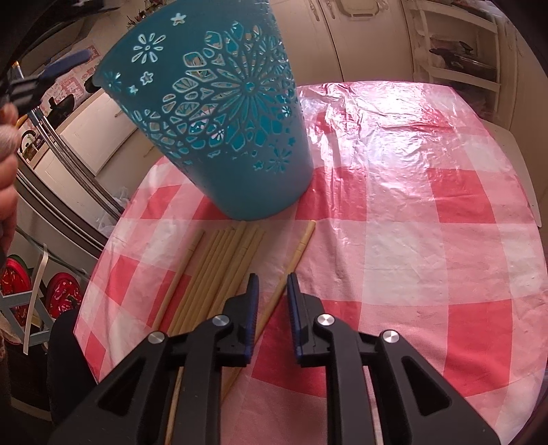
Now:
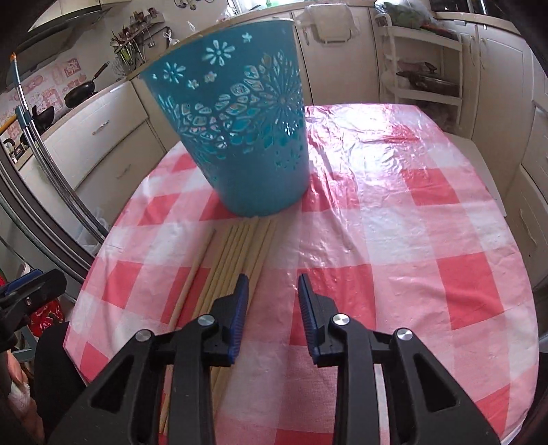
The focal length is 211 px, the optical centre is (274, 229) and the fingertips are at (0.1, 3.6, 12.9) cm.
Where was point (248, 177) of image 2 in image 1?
[224, 182]
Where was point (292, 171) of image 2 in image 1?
[280, 172]
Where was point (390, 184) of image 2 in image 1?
[411, 188]
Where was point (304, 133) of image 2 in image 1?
[297, 121]
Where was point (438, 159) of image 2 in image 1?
[475, 156]
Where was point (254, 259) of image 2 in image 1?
[233, 273]
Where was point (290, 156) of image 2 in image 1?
[274, 154]
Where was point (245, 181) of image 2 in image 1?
[221, 185]
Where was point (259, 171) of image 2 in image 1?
[234, 175]
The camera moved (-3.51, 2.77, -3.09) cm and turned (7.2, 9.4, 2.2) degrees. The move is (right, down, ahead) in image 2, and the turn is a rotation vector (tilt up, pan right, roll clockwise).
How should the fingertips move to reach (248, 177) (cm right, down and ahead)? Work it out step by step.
In image 1: (224, 182)
Lens distortion: small
Corrected for the turn = (224, 182) rotated by (-7.2, -9.4, -2.2) degrees = (186, 210)
Parallax in x = 186 − 248 = -62 px
Pixels from centre = 186 − 274 = -88 px
Depth = (focal length × move right − pixels from centre × move ahead) / parallax = (211 × (-3.51) − (-88) × (-3.09)) / (-62) = (-740.61 − 271.92) / (-62) = -1012.53 / (-62) = 16.3 cm
Right of the camera = (x − centre x) × depth / focal length = (248 − 274) × 16.3 / 211 = -2.0 cm
Down from the camera = (y − centre y) × depth / focal length = (177 − 229) × 16.3 / 211 = -4.0 cm
From the fingertips = (right, down, depth) − fingertips = (-2.0, -4.0, 16.3) − (0.1, 3.6, 12.9) = (-2.1, -7.6, 3.4) cm
Would closing now pinch that exact spot? no
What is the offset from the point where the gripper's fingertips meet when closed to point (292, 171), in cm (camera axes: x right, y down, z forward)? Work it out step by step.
In image 1: (280, 172)
Lens distortion: small
Corrected for the turn = (280, 172) rotated by (-7.2, -9.4, -2.2) degrees = (244, 200)
Parallax in x = 244 − 292 = -48 px
Pixels from centre = 244 − 274 = -30 px
Depth = (focal length × move right − pixels from centre × move ahead) / parallax = (211 × (-3.51) − (-30) × (-3.09)) / (-48) = (-740.61 − 92.7) / (-48) = -833.31 / (-48) = 17.4 cm
Right of the camera = (x − centre x) × depth / focal length = (292 − 274) × 17.4 / 211 = 1.5 cm
Down from the camera = (y − centre y) × depth / focal length = (171 − 229) × 17.4 / 211 = -4.8 cm
From the fingertips = (right, down, depth) − fingertips = (1.5, -4.8, 17.4) − (0.1, 3.6, 12.9) = (1.4, -8.4, 4.5) cm
Would closing now pinch that exact spot? no
